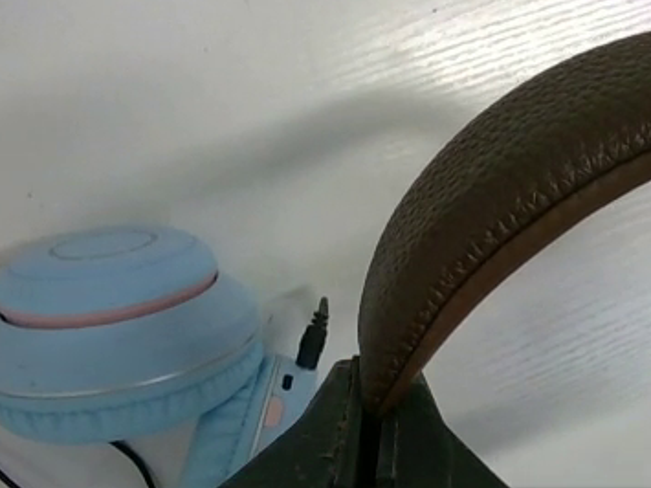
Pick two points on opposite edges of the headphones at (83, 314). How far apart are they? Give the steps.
Actual span ~ 7.1 cm
Edge pixels: (55, 443), (103, 228)
Span in the image = sqrt((103 - 55)**2 + (443 - 228)**2) = 220 px
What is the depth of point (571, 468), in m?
0.33
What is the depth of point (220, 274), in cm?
24.7
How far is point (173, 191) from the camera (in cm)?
27.2
